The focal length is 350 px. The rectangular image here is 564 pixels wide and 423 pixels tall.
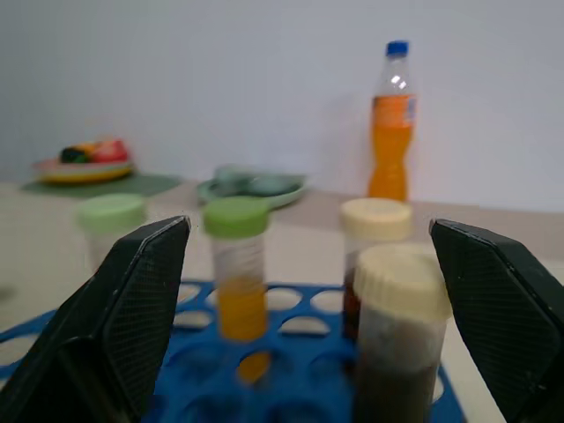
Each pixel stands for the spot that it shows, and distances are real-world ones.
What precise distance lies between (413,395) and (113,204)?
0.544ft

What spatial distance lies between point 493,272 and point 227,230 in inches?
4.89

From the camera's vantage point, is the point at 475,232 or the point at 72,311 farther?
the point at 475,232

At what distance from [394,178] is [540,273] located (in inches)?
19.28

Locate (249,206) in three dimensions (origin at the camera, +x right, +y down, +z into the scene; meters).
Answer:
(-0.014, -0.002, 0.178)

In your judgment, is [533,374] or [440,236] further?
[440,236]

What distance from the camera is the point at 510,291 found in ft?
0.22

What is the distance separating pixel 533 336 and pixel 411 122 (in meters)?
0.50

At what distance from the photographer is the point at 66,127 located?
2.871 feet

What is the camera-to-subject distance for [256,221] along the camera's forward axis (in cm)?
17.3

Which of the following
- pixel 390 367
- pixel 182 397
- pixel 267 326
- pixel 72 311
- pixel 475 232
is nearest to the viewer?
pixel 72 311

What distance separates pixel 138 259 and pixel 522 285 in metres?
0.07

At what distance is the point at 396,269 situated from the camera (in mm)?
113

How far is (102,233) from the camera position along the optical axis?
18.3cm

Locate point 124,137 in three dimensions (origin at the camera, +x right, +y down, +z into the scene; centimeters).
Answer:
(-36.8, -17.4, 83.4)

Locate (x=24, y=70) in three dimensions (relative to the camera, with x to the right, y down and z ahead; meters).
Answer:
(-0.642, -0.356, 0.873)

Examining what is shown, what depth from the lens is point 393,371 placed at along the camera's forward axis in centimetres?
11.9

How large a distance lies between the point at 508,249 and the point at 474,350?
0.03 m

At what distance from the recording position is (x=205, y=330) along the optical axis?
0.20m

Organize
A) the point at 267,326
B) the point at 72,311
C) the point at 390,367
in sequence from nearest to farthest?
1. the point at 72,311
2. the point at 390,367
3. the point at 267,326

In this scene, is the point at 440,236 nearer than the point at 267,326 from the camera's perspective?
Yes

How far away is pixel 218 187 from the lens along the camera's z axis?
65.2 cm

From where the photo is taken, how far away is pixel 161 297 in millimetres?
77
